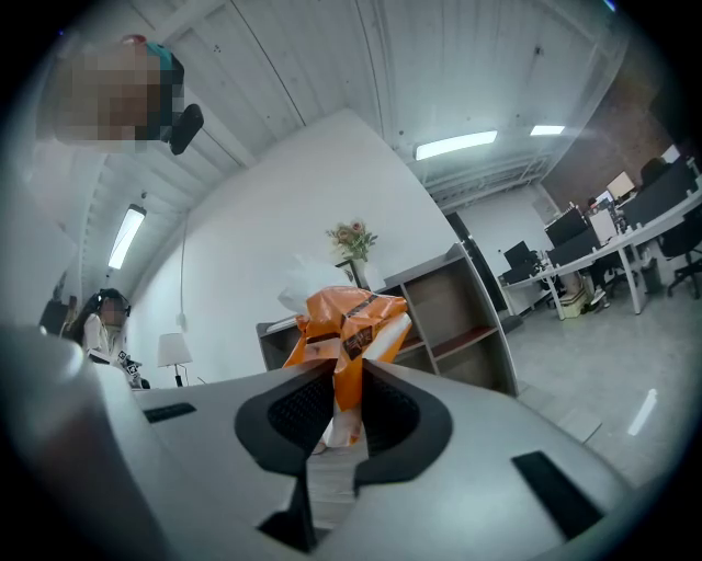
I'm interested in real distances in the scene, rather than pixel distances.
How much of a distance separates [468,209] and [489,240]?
33.11 inches

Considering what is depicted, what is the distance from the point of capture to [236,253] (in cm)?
95.2

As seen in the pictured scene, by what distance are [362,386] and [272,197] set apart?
120.1 cm

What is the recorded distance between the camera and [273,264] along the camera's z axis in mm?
851

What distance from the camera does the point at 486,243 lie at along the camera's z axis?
2930 mm

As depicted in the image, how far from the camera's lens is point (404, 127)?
1394 millimetres

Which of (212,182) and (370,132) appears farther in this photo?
(212,182)

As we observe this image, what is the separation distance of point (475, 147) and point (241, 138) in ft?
9.83

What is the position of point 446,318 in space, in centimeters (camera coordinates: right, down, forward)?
(38.0, 16.1, 59.9)

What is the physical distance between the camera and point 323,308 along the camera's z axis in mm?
113

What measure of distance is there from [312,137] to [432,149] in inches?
45.52

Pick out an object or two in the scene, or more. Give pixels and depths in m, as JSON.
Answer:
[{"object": "pack", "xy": [349, 324], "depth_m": 0.100}]

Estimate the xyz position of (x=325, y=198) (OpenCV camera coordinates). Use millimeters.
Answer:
(-147, -443, 866)

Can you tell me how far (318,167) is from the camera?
37.27 inches

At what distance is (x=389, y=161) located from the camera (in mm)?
828

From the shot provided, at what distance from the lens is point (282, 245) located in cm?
86.4

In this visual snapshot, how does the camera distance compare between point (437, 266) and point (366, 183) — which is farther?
point (366, 183)

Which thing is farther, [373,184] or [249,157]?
[249,157]
